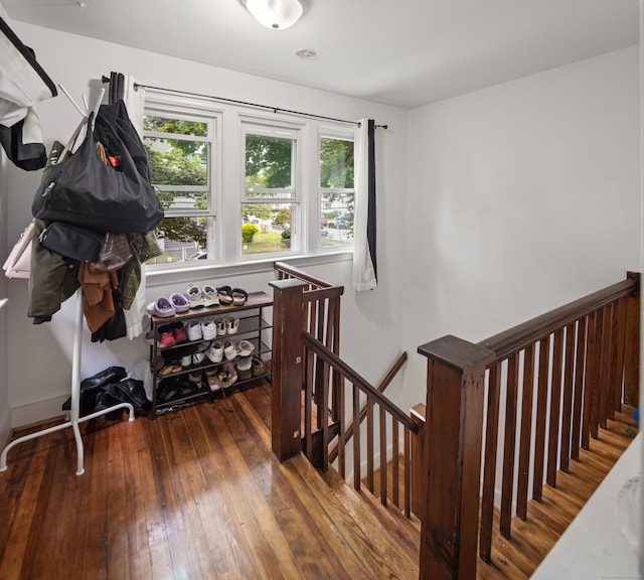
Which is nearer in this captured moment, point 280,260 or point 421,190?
point 280,260

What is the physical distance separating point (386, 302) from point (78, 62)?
10.9 feet

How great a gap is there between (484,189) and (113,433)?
11.5 feet

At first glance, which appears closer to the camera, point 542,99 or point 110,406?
point 110,406

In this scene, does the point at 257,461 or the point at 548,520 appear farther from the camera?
the point at 257,461

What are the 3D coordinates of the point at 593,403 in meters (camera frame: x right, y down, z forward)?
(1.51, 0.63, 2.04)

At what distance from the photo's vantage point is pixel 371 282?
12.5 ft

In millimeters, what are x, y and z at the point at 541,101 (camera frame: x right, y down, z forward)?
(1756, -1507, 2924)

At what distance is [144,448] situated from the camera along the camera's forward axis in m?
2.10

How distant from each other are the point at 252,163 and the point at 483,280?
239cm

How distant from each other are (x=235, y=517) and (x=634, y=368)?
105 inches

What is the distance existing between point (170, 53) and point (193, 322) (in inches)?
74.3

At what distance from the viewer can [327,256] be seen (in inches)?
144

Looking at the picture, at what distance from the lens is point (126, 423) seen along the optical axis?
233 cm

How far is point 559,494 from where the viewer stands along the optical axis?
5.65ft

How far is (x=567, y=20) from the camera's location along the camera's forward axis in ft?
6.93

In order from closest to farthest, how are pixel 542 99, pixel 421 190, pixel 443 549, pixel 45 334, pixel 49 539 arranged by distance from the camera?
pixel 443 549 → pixel 49 539 → pixel 45 334 → pixel 542 99 → pixel 421 190

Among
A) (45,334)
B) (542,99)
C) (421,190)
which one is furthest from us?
(421,190)

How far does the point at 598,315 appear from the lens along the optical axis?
1.90 meters

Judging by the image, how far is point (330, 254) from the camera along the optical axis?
12.0 ft

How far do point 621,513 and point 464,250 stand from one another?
2.81m

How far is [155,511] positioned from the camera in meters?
1.67

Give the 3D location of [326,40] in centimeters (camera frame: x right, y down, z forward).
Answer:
(3, -160, 236)
